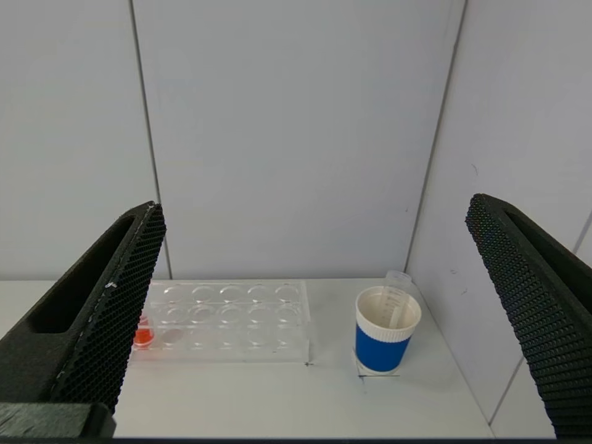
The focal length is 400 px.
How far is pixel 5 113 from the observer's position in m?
0.51

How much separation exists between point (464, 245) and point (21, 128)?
0.59 meters

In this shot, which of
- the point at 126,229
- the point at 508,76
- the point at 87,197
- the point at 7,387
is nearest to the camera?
the point at 7,387

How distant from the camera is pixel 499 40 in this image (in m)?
0.43

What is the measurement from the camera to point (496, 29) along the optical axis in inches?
17.12

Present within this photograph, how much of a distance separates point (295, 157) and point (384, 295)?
8.86 inches

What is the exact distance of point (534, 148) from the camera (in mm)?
382

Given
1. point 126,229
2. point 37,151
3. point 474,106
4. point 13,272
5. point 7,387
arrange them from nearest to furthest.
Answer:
point 7,387, point 126,229, point 474,106, point 37,151, point 13,272

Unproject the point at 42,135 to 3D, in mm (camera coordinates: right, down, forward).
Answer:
(-338, -116, 524)

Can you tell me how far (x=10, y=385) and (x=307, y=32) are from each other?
503mm

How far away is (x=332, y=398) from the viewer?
0.47m

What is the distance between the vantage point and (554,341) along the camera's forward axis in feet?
0.28

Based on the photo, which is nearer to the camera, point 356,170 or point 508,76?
point 508,76

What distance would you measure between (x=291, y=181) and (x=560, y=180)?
33.8cm

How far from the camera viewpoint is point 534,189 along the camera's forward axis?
1.247 ft

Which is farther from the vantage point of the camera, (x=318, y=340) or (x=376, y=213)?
(x=376, y=213)

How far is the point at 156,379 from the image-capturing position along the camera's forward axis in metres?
0.48

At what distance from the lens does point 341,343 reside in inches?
21.56

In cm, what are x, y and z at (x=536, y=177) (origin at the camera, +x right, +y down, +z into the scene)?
(22.3, -4.1, 37.8)

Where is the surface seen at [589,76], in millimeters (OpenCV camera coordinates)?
(229, -114, 318)

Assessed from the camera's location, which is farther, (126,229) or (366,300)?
(366,300)

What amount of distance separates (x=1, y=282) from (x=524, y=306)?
0.75m

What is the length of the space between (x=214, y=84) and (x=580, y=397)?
1.666ft
